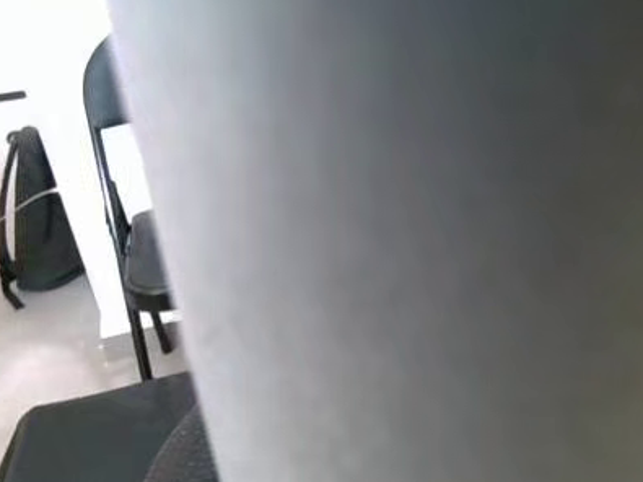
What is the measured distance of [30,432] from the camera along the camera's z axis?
0.294m

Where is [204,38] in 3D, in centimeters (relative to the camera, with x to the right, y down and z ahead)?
(-0.8, -1.4, 4.6)

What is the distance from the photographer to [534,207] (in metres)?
0.041

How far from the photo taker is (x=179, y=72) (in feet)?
0.159

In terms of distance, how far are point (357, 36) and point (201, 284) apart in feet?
0.084

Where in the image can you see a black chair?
[131,246]

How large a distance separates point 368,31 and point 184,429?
5.3cm

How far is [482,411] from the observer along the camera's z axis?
48 mm

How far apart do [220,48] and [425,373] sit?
27 millimetres

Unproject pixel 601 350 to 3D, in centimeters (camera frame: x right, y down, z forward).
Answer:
(2.0, 0.8, 4.4)

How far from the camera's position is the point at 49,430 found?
29.3cm

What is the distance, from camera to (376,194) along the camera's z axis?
0.144ft

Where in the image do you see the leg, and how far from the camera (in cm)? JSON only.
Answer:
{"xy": [507, 228], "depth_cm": 4.2}

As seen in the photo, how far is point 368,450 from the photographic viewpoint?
0.053 m

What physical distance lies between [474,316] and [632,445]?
1.6 cm

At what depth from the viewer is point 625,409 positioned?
4.6cm
